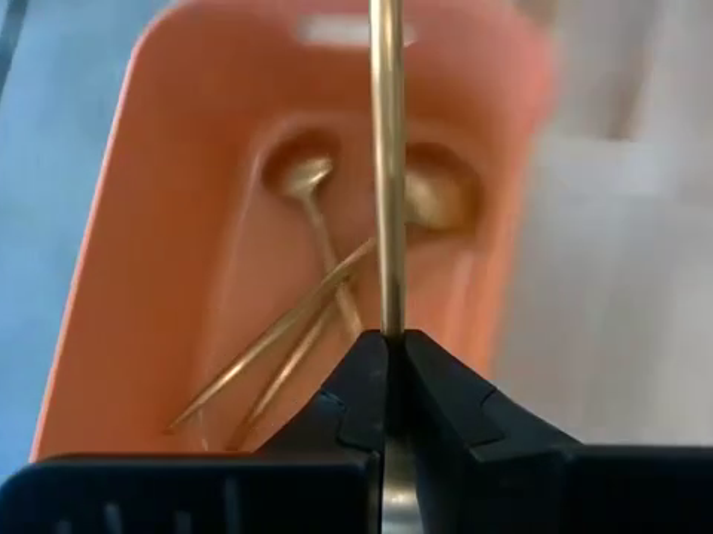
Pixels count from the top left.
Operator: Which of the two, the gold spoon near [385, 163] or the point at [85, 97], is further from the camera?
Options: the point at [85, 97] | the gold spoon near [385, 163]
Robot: the point at [85, 97]
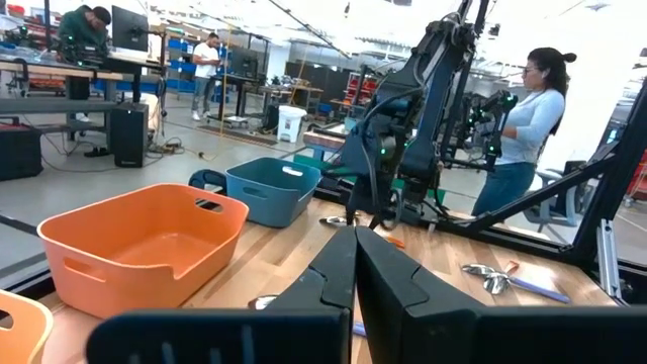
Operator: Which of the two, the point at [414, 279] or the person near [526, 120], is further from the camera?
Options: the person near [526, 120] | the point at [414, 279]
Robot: the person near [526, 120]
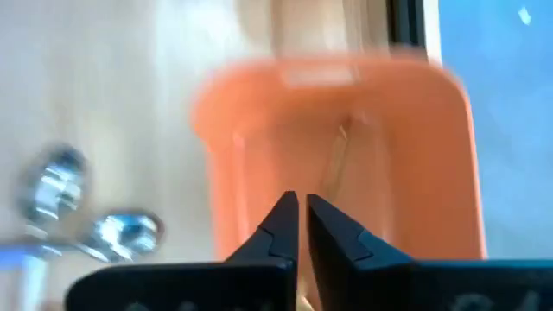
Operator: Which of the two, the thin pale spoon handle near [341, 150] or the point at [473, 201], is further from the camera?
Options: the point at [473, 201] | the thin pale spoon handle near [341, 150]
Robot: the thin pale spoon handle near [341, 150]
